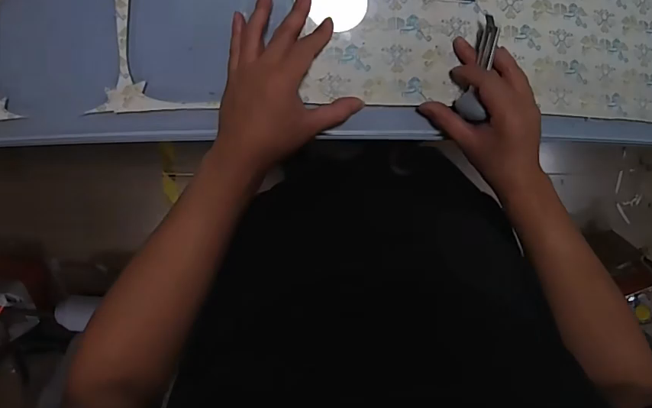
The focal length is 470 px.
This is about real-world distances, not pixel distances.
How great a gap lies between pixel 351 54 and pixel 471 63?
0.388ft

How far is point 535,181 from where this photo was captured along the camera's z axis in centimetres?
42.2

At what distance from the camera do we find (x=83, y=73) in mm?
440

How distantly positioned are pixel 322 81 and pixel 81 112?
0.263m

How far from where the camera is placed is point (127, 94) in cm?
44.8

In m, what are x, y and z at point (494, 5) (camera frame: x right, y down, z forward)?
(0.177, -0.201, 0.431)

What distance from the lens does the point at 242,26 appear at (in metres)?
0.422

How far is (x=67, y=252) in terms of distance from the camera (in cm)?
149.9

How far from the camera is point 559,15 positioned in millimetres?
433

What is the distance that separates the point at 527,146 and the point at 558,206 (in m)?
0.072

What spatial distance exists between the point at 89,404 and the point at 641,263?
1.478 metres

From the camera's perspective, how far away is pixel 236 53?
421 millimetres

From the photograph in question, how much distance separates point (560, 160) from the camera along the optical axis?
140.2 centimetres

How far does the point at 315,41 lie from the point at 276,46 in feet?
0.123

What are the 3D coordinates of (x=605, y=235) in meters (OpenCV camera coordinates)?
(0.946, 0.116, 1.384)

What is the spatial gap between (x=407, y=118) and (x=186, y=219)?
0.242 meters

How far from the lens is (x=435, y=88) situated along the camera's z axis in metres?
0.455

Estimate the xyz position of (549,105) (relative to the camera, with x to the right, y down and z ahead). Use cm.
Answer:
(24.3, -10.3, 45.9)
